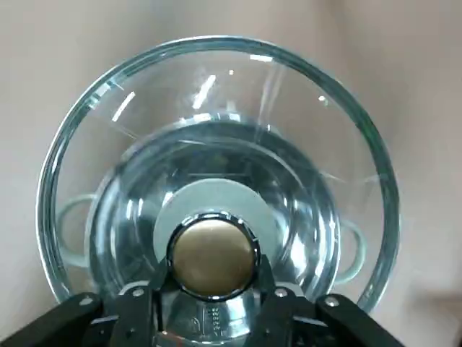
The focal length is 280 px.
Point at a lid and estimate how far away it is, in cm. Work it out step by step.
Pixel: (215, 153)
Edges: (37, 225), (386, 151)
Apparent span = √((386 - 37)² + (225 - 151)²) = 357 px
True span ≈ 23.6 cm
Depth = focal length × true span / apparent span = 280 × 23.6 / 357 = 18.5 cm
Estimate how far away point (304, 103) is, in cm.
35.9
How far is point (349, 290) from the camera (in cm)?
29.7
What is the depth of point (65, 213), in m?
0.320
